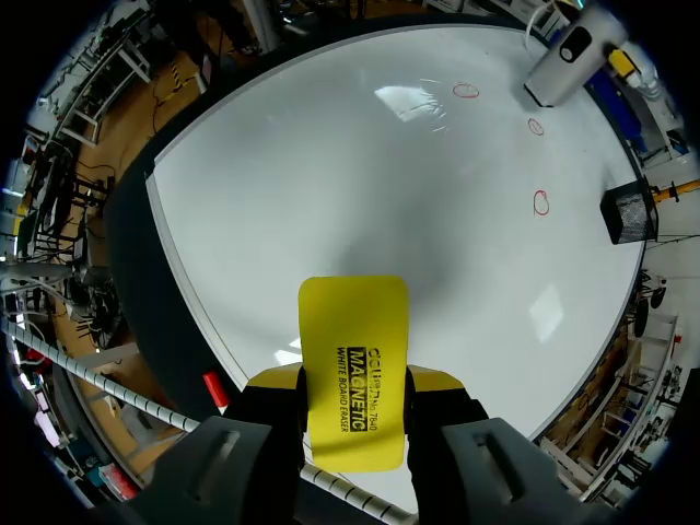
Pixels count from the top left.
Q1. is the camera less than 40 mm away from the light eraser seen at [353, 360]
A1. no

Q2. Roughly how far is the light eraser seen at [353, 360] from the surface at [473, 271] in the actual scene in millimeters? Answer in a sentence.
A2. Measured point to point, the light eraser seen at [353, 360] and the surface at [473, 271] are 144 mm apart.

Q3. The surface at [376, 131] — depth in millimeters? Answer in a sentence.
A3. From the look of it, the surface at [376, 131] is 188 mm from the camera.

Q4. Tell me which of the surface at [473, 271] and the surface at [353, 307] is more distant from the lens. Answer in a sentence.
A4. Of the surface at [473, 271] and the surface at [353, 307], the one with the larger depth is the surface at [473, 271].

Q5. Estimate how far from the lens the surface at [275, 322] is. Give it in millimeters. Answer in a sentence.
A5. The z-distance from the camera to the surface at [275, 322] is 181 mm.

